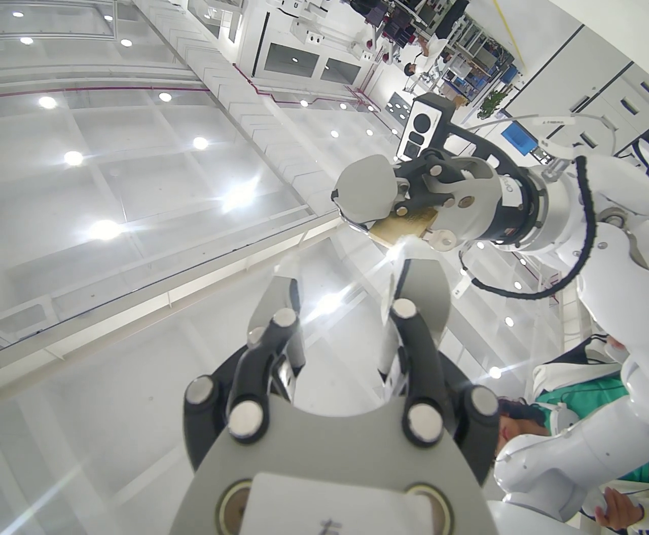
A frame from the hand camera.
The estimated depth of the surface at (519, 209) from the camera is 20 centimetres.
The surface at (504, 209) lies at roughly 20 centimetres from the camera.
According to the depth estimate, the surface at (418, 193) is 19 centimetres from the camera.
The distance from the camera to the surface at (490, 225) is 20 centimetres.
